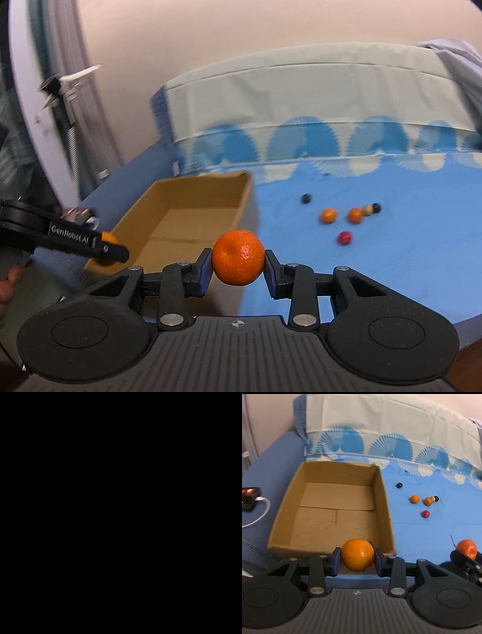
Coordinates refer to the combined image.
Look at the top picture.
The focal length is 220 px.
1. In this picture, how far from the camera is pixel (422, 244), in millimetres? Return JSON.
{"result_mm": 361}
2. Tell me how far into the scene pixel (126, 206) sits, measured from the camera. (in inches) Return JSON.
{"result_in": 22.1}
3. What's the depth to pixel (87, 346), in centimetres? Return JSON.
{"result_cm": 3.9}
